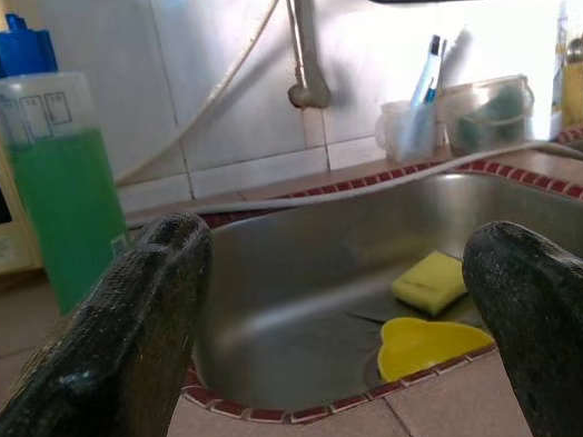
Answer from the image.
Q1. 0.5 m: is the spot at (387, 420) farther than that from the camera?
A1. No.

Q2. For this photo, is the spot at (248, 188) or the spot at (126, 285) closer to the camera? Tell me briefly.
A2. The spot at (126, 285), it seems.

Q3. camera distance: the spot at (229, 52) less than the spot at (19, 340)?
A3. No.

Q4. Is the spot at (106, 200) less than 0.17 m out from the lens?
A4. No.

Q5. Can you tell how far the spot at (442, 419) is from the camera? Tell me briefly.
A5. I'd say 0.203 m.

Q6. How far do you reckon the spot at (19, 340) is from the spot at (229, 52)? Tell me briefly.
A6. approx 0.375 m

